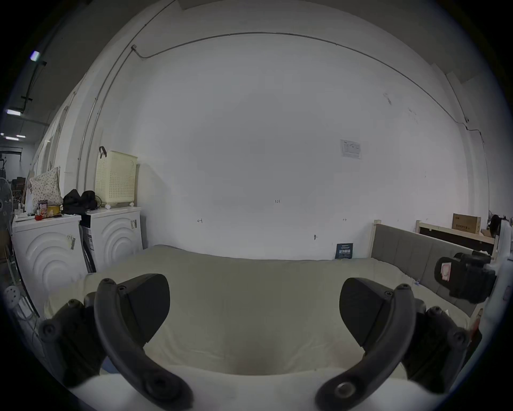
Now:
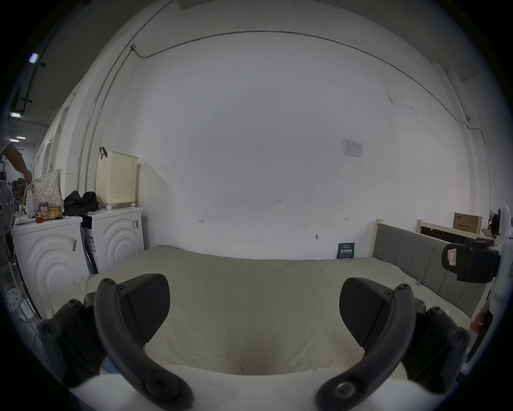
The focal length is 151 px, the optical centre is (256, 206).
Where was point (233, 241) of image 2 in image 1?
[231, 241]
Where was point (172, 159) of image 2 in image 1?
[171, 158]
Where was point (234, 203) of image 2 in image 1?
[233, 203]
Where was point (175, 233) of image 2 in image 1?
[174, 233]
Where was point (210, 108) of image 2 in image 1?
[209, 108]
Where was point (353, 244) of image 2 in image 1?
[351, 244]
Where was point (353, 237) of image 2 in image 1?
[351, 238]
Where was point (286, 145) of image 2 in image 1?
[285, 146]
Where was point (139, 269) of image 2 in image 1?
[137, 268]
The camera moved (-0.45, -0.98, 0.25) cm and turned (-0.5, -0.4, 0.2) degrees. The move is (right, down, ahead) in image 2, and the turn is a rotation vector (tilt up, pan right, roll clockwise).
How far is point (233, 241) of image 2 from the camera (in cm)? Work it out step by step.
Same point in image 1: (231, 241)
Lens distortion: small
Corrected for the turn = (231, 241) rotated by (0.5, 0.4, -0.2) degrees = (232, 240)
Disparity in x = 232 - 233 = -1 px, too small to triangulate
Depth by eye: about 121.9 cm
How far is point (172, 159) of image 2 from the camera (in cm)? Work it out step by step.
Same point in image 1: (171, 158)
Lens distortion: too large to triangulate
Depth by eye: about 122.0 cm
